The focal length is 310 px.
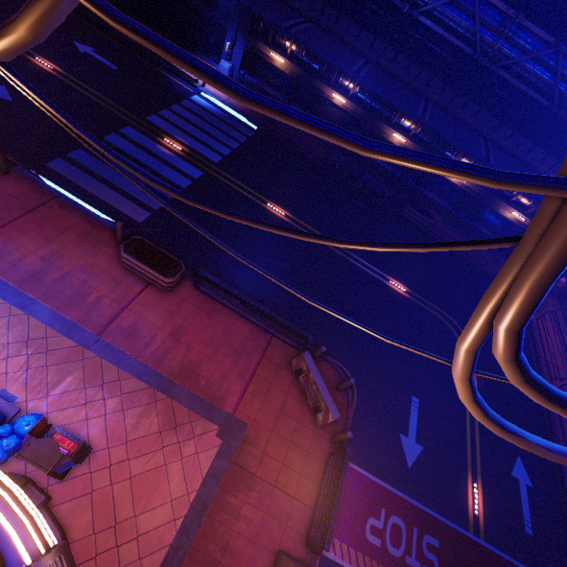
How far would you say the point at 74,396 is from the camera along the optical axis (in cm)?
864

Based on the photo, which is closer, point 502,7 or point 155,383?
point 155,383

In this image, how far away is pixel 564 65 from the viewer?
16.0m

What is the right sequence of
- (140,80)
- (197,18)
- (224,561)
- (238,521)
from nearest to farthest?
(224,561) → (238,521) → (140,80) → (197,18)

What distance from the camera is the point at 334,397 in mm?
11767

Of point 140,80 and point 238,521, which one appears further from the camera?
point 140,80

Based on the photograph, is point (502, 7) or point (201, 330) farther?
point (502, 7)

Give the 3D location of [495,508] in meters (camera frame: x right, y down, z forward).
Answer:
(8.26, 8.78, 12.05)

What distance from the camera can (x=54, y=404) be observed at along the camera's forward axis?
838cm

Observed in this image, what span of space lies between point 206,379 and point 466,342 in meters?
8.99

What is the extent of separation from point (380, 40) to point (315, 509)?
78.2ft

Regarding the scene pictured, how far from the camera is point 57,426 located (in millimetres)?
7678

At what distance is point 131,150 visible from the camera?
49.5ft

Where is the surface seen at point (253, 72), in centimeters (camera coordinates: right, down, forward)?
(-221, -1566, 2267)

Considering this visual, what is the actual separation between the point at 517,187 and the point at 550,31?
4172 cm

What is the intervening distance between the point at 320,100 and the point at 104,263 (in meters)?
19.0

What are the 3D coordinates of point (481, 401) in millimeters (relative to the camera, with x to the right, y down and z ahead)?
(2188, 1305, 3418)

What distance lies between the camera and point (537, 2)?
90.9 feet

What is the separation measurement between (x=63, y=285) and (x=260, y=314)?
668cm

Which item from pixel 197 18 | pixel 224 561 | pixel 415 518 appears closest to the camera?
pixel 224 561

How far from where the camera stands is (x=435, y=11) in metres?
15.8

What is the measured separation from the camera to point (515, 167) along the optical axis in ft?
59.3

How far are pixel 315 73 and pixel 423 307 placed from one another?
1746 centimetres
